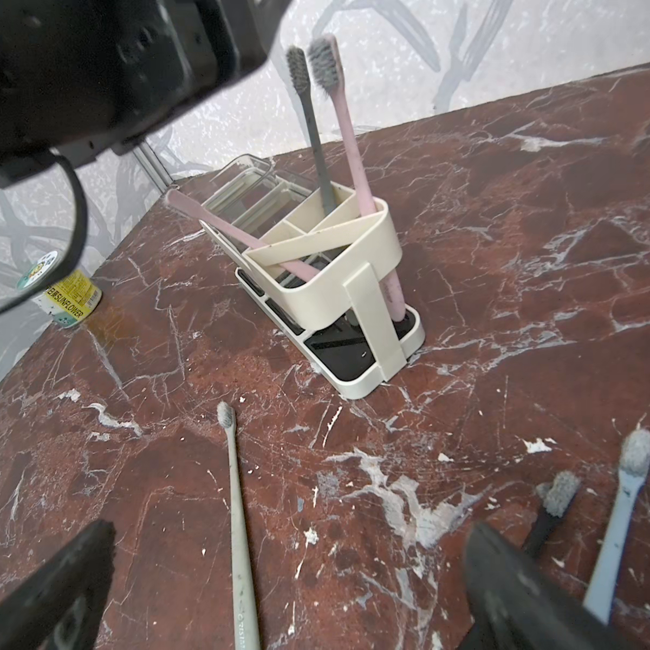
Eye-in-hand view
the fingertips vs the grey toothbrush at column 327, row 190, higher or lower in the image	lower
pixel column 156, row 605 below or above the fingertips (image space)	below
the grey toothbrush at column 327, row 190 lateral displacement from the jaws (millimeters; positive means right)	28
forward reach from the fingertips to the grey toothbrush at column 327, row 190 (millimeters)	203
